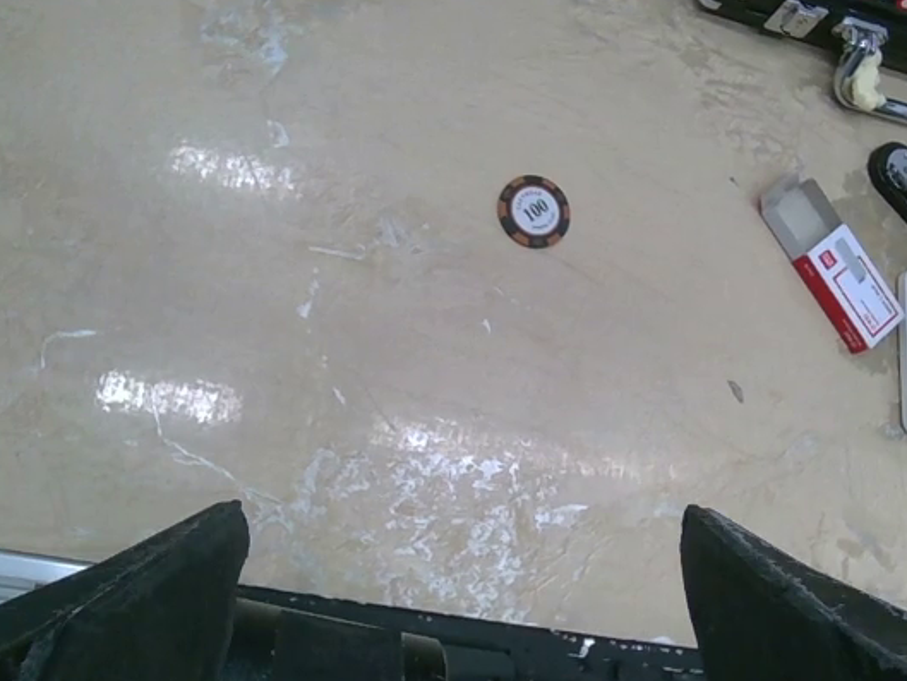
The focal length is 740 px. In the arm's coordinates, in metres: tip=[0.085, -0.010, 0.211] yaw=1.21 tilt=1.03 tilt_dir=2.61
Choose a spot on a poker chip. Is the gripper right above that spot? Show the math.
Poker chip: at (535, 213)
Spot straight below the gripper: (361, 518)
Gap right in the image ≈ 0.085 m
Gap up in the image ≈ 0.159 m
Image right, in the arm's axes = (cos(yaw), sin(yaw)) = (cos(1.21), sin(1.21)) = (0.353, 0.936)
Image up, in the arm's axes = (-sin(yaw), cos(yaw)) = (-0.936, 0.353)
Move = gap right × image right + gap up × image up = 0.085 × (0.353, 0.936) + 0.159 × (-0.936, 0.353) = (-0.119, 0.136) m
Goal = tip + move = (0.085, -0.010) + (-0.119, 0.136) = (-0.034, 0.126) m
Distance to move = √((-0.119)² + 0.136²) = 0.181 m
Lined up (within 0.02 m)? 0.181 ≥ 0.02, so no
